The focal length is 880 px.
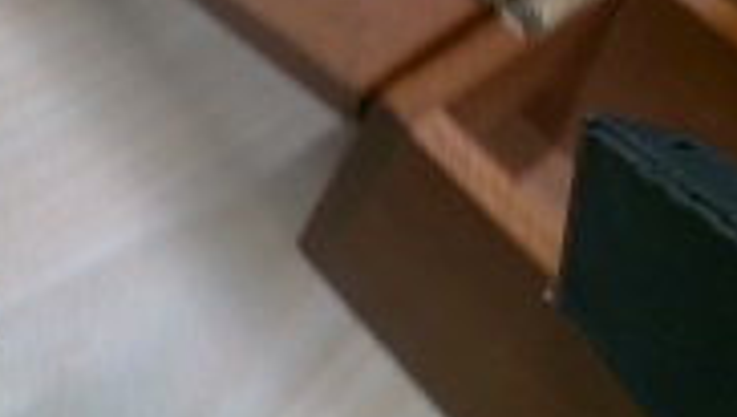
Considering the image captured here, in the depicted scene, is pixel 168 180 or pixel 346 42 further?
pixel 168 180

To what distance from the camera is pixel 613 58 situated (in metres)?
0.18

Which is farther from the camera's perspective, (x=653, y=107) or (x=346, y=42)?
(x=653, y=107)

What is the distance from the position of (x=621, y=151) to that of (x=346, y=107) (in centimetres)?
5.5

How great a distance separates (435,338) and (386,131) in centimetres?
4.0

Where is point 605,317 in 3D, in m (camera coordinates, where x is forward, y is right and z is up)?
(0.099, 0.023, -0.011)

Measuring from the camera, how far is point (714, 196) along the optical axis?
8.6 cm

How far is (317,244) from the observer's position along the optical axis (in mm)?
170

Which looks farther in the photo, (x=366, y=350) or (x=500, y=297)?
(x=366, y=350)

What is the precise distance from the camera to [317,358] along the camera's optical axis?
168 mm

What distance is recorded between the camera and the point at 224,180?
178 mm

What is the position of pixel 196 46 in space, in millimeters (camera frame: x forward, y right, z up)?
(191, -38, 36)

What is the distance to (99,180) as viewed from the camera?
0.17 metres

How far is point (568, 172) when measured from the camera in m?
0.20

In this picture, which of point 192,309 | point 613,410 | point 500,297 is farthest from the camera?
point 192,309

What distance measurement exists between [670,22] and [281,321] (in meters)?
0.09

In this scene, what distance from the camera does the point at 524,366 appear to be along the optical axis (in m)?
0.15

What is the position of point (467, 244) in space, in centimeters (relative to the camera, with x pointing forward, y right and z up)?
(13.9, 1.4, -0.5)

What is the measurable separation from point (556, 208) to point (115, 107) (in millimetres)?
96

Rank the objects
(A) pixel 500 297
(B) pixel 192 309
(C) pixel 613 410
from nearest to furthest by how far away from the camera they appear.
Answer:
(C) pixel 613 410 < (A) pixel 500 297 < (B) pixel 192 309

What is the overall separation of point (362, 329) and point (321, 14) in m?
0.06

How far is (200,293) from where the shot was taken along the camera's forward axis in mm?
166
